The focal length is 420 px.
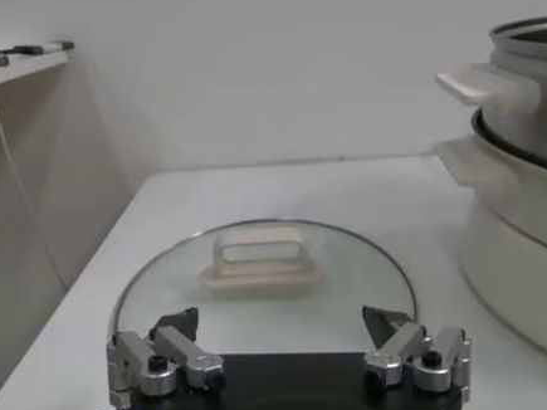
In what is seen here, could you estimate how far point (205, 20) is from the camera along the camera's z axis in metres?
0.616

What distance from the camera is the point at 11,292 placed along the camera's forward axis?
0.842 metres

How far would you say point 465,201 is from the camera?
1.793 feet

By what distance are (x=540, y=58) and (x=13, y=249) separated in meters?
0.882

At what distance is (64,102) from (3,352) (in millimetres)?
636

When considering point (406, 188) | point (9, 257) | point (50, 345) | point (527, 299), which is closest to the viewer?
point (527, 299)

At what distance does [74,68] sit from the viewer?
648mm

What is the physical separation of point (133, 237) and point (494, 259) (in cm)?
40.5

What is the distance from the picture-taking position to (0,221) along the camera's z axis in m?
0.768

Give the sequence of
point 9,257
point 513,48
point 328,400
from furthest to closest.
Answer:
point 9,257, point 513,48, point 328,400

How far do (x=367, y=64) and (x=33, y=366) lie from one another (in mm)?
576

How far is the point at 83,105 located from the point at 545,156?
2.108 feet

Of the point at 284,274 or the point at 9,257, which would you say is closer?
the point at 284,274

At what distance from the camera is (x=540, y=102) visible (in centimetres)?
26.7

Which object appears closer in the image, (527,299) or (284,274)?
(527,299)

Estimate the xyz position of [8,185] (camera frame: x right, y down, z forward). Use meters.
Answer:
(-0.484, -0.036, 0.735)

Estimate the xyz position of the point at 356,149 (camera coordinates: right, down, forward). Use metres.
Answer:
(0.136, -0.091, 0.694)

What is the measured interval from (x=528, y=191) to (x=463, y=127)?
42.1 cm

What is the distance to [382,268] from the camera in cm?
42.5

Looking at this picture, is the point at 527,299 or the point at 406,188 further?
the point at 406,188

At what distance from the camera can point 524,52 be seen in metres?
0.276

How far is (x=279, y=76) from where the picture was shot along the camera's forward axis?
648 mm

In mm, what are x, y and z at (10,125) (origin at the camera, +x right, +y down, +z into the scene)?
(-446, -135, 687)
